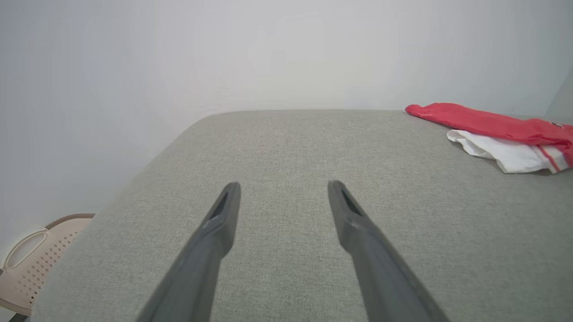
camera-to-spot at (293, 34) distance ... 61.5 cm
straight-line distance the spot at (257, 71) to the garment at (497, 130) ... 58.3 cm
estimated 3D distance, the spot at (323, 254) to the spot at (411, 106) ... 40.6 cm
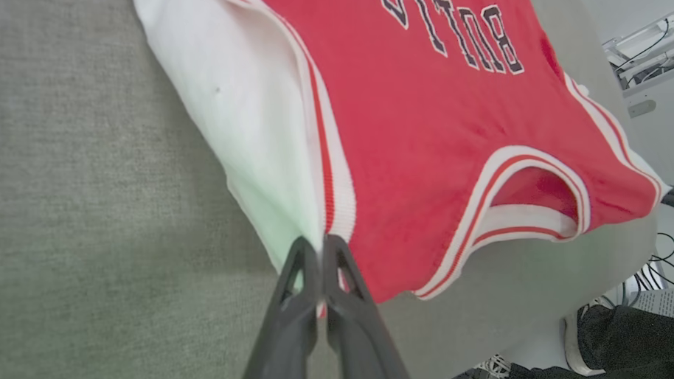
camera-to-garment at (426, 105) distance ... 21.8 cm
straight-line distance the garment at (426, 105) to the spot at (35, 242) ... 19.7 cm
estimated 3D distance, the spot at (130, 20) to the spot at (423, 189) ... 15.6 cm
